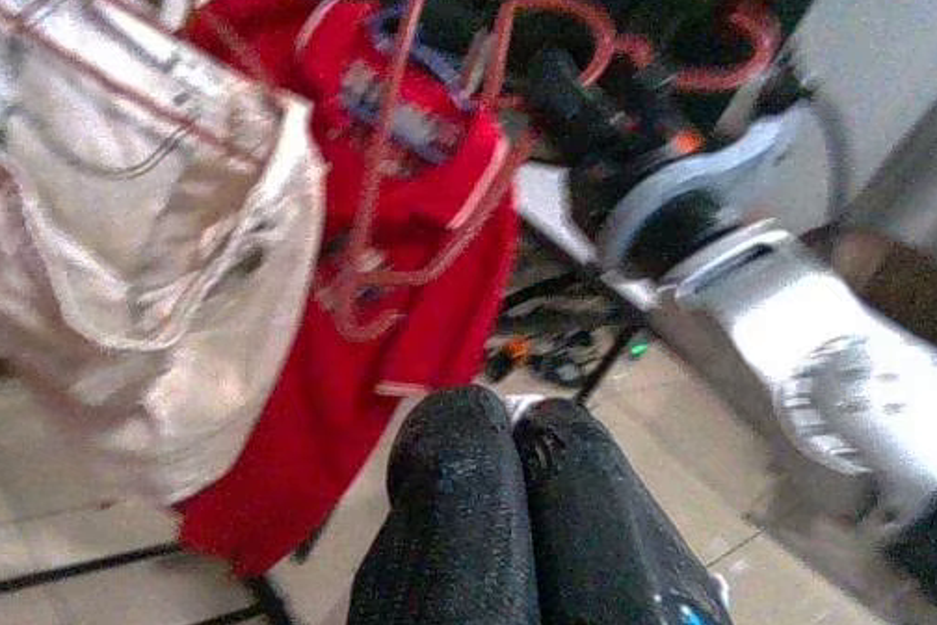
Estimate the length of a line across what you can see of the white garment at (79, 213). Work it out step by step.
True size ≈ 25.2 cm
Endpoints: (2, 331), (189, 47)
Size in the image = sqrt((189 - 2)^2 + (331 - 47)^2) = 340 px
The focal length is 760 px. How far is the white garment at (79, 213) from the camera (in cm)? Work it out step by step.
Depth = focal length * true size / size in the image = 760 * 25.2 / 340 = 56.3 cm
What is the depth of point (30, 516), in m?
0.959
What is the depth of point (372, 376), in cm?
77.9
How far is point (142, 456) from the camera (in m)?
0.656
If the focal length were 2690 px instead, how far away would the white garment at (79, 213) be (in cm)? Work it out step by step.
Depth = focal length * true size / size in the image = 2690 * 25.2 / 340 = 199.4 cm
